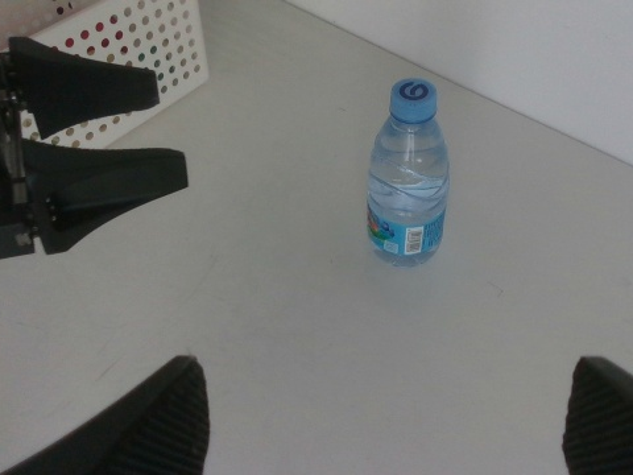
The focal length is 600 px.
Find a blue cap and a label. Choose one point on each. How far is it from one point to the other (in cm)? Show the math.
Blue cap: at (413, 110), depth ≈ 40.4 cm
Label: at (401, 239), depth ≈ 47.9 cm
Offset in the image plane ≈ 8.8 cm
Depth offset = 47.9 - 40.4 = 7.5 cm
Distance = √(offset in the image plane² + depth offset²) = √(8.8² + 7.5²) = 11.6 cm
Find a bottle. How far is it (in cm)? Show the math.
Location: (409, 162)
Edge pixels: (370, 170), (447, 173)
Span in the image = √((447 - 370)² + (173 - 170)²) = 77 px
Physical span ≈ 5.9 cm
Depth = focal length × physical span / span in the image = 600 × 5.9 / 77 = 46.0 cm
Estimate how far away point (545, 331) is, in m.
0.48
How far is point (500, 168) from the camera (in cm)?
59.9
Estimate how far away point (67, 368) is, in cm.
46.3
